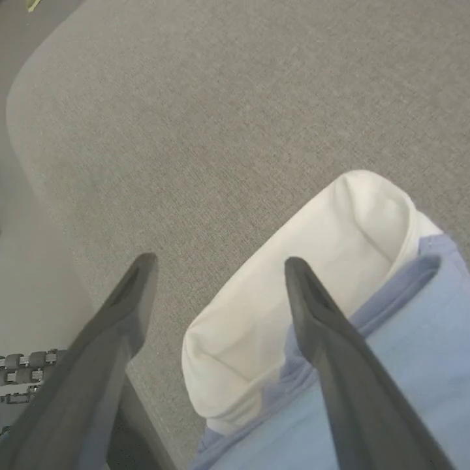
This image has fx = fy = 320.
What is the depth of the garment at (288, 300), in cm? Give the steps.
True size ≈ 16.1 cm
Endpoints: (191, 398), (400, 189)
Apparent size = √((400 − 191)² + (398 − 189)²) = 296 px
Depth = focal length × true size / apparent size = 320 × 16.1 / 296 = 17.4 cm
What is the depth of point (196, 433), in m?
0.200
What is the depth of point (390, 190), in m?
0.161
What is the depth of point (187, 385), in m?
0.190
